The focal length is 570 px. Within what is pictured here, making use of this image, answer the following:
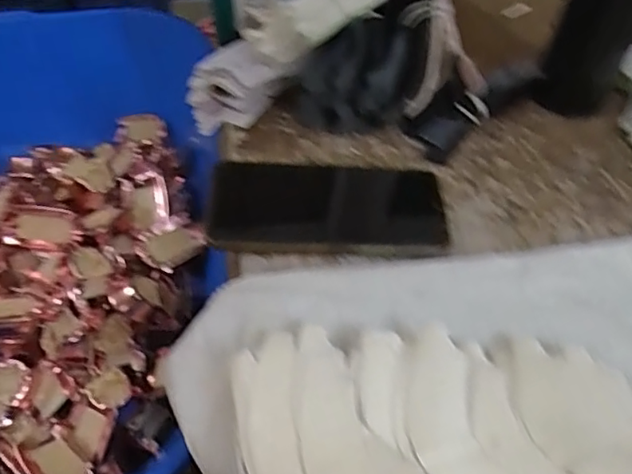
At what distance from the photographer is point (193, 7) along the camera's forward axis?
1.229m

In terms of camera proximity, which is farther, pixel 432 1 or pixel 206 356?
pixel 432 1

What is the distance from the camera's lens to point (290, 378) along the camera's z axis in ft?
0.979

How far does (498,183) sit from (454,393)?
20.0cm

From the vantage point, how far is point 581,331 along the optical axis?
35.7 cm

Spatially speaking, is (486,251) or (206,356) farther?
(486,251)

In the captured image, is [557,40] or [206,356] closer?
[206,356]

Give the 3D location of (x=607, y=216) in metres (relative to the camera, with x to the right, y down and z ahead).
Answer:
(0.213, -0.015, 0.419)

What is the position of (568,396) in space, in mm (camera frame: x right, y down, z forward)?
(134, 85, 305)

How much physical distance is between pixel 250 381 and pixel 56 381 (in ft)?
0.740

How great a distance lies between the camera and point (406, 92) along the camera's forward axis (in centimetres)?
44.8

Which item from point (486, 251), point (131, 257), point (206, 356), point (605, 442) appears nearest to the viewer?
point (605, 442)

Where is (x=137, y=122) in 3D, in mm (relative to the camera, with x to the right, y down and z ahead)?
(-230, -148, 739)

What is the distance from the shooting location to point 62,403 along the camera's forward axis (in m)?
0.443

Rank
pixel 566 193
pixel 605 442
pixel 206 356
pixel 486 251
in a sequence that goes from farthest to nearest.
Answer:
pixel 566 193
pixel 486 251
pixel 206 356
pixel 605 442

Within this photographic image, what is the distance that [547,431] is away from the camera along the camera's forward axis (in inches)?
11.30

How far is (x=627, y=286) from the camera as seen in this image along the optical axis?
37.5cm

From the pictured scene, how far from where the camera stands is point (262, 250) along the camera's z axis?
373 millimetres

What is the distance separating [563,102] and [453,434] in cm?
33.5

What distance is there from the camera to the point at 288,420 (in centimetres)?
28.5

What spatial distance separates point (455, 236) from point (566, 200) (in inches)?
4.07

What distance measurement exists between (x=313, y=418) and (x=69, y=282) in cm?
26.0

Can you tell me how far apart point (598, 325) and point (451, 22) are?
260 millimetres
